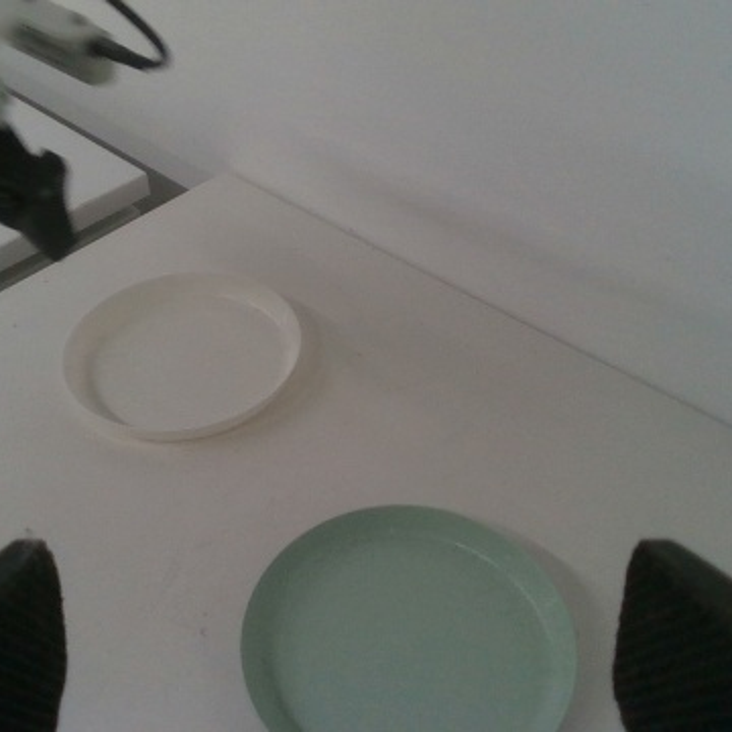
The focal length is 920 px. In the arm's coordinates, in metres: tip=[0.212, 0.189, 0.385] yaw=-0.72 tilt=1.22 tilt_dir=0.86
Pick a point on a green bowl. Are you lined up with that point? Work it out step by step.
Green bowl: at (411, 623)
Going straight down, the gripper lands: below the image
Gap right in the image: about 0.047 m
Gap up in the image: about 0.244 m
Image right, in the arm's axes = (cos(yaw), sin(yaw)) = (cos(-0.72), sin(-0.72)) = (0.752, -0.659)
Image up, in the arm's axes = (-sin(yaw), cos(yaw)) = (0.659, 0.752)
Move = gap right * image right + gap up * image up = 0.047 * (0.752, -0.659) + 0.244 * (0.659, 0.752) = (0.196, 0.153) m
Goal = tip + move = (0.212, 0.189) + (0.196, 0.153) = (0.408, 0.342) m
Length of the move = sqrt(0.196^2 + 0.153^2) = 0.249 m
Lined up (within 0.02 m)? 0.249 >= 0.02, so no
